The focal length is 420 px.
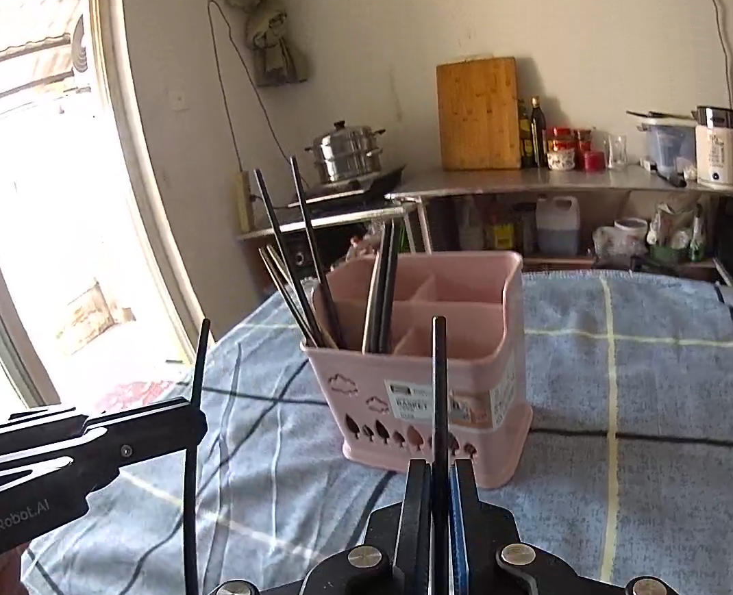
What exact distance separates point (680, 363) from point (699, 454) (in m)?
0.124

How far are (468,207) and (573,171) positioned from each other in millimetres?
418

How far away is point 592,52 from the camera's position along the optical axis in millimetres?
1183

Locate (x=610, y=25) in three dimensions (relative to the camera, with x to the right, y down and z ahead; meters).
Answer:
(0.797, -1.041, 1.104)

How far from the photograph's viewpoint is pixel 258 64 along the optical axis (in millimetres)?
1616

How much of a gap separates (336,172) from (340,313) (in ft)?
4.095

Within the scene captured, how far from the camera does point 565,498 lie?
235mm

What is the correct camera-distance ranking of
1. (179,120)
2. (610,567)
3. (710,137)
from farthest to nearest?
1. (179,120)
2. (710,137)
3. (610,567)

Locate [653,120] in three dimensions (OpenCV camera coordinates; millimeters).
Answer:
(852, -604, 1015)

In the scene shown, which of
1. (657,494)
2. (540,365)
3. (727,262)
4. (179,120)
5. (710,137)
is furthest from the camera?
(179,120)

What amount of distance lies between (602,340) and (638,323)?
0.062 metres

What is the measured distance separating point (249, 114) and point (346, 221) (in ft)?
2.336

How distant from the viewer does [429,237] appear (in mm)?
1333

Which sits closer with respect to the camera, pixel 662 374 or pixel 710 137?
pixel 662 374

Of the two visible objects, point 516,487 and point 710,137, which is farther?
point 710,137

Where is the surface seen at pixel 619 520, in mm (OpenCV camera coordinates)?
(157, 137, 202)

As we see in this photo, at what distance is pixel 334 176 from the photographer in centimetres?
149.2

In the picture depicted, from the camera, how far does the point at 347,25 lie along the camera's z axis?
153.8 cm

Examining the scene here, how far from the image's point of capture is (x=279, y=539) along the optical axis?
10.65 inches

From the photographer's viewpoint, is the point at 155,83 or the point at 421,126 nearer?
the point at 155,83

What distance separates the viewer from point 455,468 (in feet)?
0.344

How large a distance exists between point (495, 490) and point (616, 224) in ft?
4.565

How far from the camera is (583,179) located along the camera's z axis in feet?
3.678
